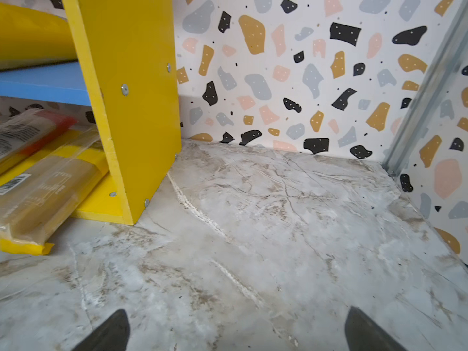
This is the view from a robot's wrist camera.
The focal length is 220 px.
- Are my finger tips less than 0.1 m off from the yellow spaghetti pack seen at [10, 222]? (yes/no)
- No
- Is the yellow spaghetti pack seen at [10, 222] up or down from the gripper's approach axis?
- Down
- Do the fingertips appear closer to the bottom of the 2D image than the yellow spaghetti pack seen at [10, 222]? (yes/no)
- Yes
